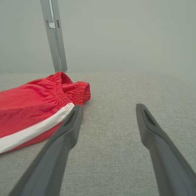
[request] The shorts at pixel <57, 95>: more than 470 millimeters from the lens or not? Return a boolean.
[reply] false
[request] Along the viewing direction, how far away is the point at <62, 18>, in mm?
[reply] 607 millimeters
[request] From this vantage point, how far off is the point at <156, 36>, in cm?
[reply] 67.1 centimeters
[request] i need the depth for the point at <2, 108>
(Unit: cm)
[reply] 20.8 centimeters
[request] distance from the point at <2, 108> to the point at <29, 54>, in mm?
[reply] 571 millimeters
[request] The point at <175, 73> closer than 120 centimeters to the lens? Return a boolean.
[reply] true
